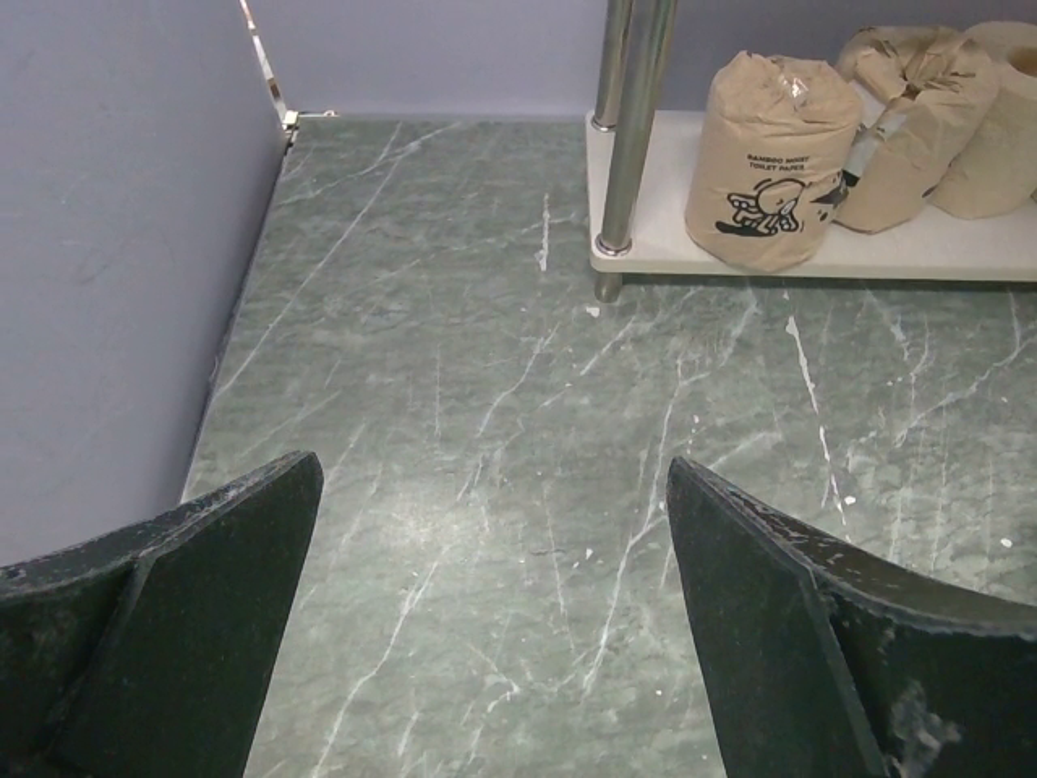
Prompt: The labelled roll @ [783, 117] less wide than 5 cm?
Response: No.

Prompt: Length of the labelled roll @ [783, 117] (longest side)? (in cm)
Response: 14.8 cm.

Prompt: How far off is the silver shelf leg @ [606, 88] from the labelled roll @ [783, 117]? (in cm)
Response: 20.7 cm.

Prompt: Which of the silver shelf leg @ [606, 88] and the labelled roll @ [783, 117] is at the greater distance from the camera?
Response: The silver shelf leg.

